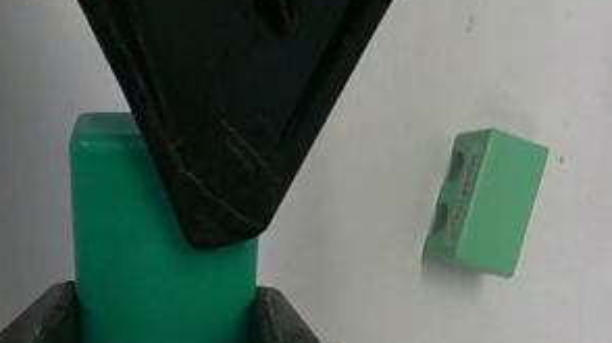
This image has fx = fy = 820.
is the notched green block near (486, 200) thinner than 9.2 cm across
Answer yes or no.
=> Yes
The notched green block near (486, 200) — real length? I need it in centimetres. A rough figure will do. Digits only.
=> 6
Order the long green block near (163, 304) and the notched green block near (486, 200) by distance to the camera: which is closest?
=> long green block
